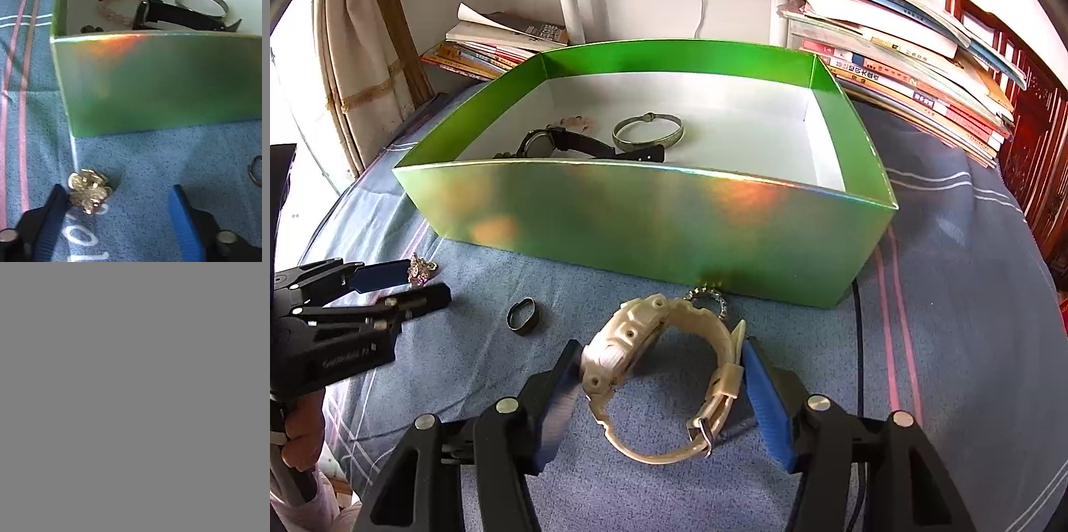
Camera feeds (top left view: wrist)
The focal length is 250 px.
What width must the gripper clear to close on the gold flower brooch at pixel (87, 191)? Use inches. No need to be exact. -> 1in
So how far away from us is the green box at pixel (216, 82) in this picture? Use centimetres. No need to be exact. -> 11cm
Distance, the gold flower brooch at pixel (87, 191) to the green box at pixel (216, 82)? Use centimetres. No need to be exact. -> 9cm
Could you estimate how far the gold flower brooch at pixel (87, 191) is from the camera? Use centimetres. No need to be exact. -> 12cm
